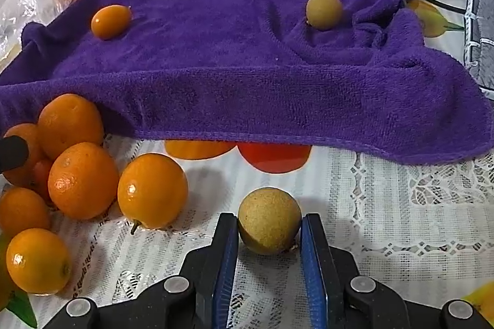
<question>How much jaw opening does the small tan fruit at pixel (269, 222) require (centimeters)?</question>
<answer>about 2.3 centimeters</answer>
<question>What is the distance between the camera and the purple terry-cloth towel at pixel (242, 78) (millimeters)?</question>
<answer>about 147 millimeters</answer>
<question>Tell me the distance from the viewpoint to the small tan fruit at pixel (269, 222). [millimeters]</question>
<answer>about 115 millimeters</answer>
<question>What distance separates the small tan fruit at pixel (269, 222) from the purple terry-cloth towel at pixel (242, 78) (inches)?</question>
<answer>about 2.7 inches</answer>
